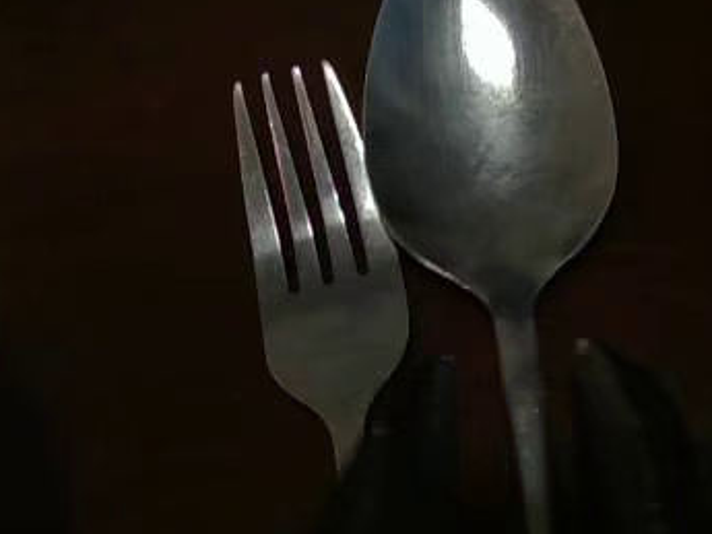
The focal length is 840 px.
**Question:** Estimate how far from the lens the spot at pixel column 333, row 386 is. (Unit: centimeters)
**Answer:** 12.6 cm

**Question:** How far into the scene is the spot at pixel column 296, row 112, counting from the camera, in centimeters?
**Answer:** 14.9 cm

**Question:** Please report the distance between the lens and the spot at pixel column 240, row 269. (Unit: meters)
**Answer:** 0.139 m

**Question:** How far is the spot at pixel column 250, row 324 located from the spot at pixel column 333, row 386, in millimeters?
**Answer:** 18 mm

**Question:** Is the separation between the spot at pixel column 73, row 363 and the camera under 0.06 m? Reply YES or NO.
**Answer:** NO

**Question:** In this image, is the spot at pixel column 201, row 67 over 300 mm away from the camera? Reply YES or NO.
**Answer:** NO

